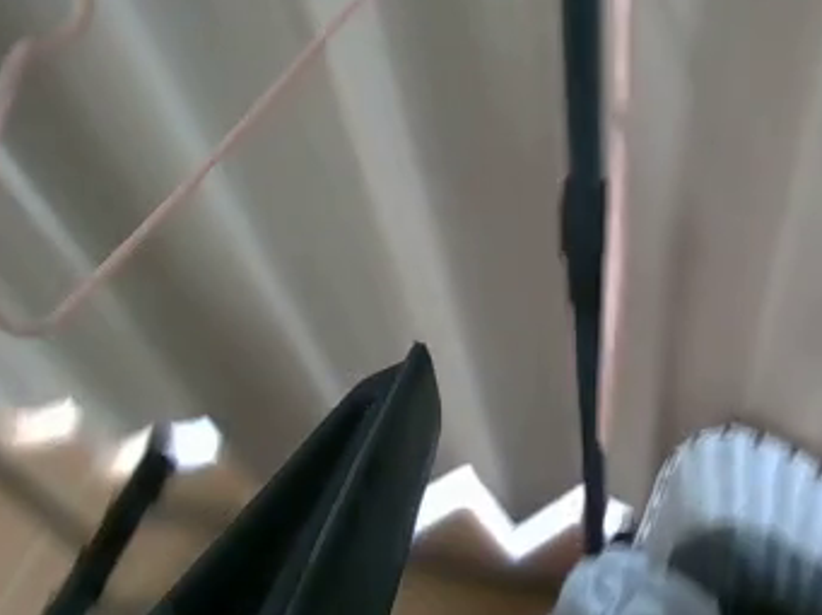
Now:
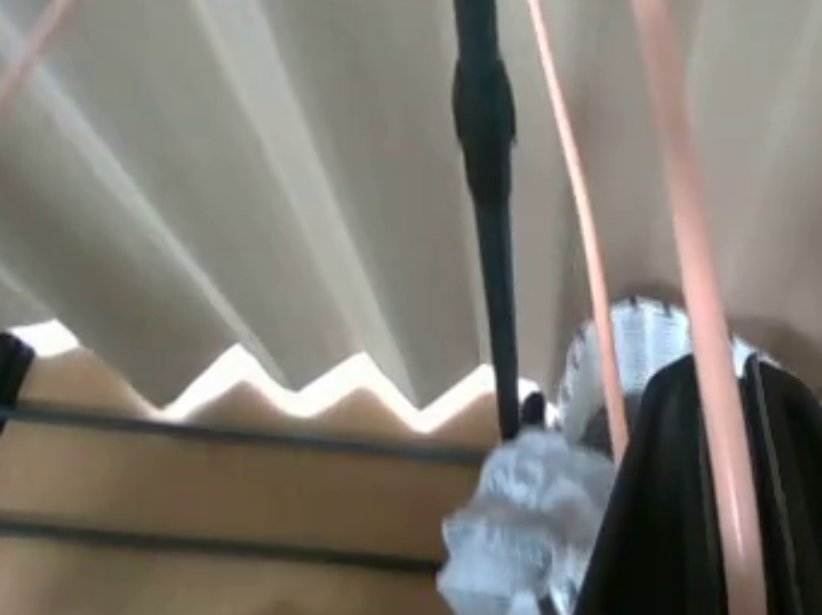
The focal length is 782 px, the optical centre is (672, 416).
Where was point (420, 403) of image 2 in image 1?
[514, 519]
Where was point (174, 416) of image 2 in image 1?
hidden
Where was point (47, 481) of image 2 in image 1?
[165, 569]
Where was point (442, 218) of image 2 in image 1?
[549, 339]
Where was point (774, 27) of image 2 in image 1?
out of view
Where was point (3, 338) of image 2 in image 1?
[154, 435]
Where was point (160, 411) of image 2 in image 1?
hidden
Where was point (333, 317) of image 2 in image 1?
[442, 431]
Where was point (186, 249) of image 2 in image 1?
[318, 358]
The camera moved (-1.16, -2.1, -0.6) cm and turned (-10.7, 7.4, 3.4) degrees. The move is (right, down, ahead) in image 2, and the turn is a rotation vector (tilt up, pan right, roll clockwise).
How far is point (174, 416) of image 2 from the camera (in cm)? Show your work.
In image 1: hidden, so can't triangulate
Depth ≈ 113.4 cm
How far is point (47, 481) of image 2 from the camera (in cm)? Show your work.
In image 1: (165, 569)
Lens distortion: too large to triangulate
Depth ≈ 107.7 cm
